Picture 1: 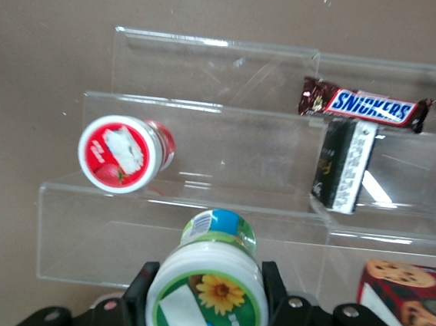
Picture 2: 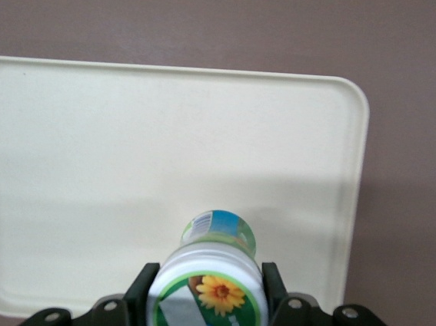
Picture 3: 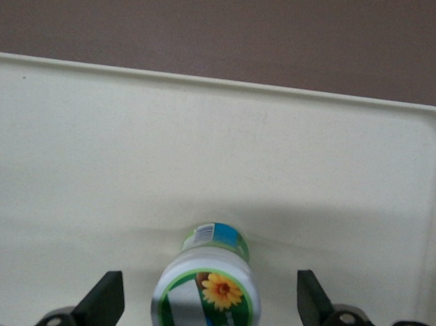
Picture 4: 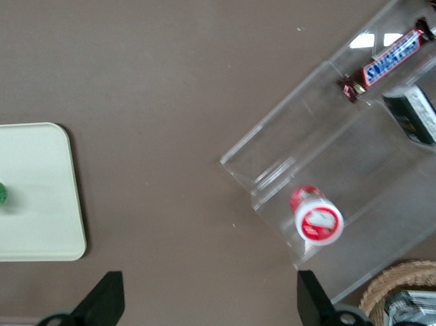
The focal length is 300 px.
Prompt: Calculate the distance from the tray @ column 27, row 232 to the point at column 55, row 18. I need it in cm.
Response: 39.9 centimeters

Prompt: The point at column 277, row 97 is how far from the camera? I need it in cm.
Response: 48.8 centimeters

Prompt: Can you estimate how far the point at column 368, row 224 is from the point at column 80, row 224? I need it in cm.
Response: 52.8 centimeters

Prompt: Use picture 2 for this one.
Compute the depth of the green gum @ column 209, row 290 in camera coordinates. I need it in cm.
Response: 12.4 centimeters

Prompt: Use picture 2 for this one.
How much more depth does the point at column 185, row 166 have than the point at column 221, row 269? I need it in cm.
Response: 17.2 centimeters

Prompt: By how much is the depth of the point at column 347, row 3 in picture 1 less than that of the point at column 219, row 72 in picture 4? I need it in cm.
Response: 14.1 centimeters

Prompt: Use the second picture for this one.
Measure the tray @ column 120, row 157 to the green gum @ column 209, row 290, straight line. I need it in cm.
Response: 20.9 centimeters

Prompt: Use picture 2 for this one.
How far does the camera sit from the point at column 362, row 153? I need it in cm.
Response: 27.7 centimeters

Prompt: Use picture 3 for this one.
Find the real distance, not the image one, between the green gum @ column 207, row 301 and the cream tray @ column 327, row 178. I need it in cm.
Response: 12.9 centimeters

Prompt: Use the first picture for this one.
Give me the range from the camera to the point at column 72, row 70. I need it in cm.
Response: 37.2 centimeters

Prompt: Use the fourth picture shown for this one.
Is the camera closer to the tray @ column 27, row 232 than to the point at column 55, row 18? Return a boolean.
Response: False

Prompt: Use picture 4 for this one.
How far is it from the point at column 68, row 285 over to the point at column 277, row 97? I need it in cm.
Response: 54.8 centimeters

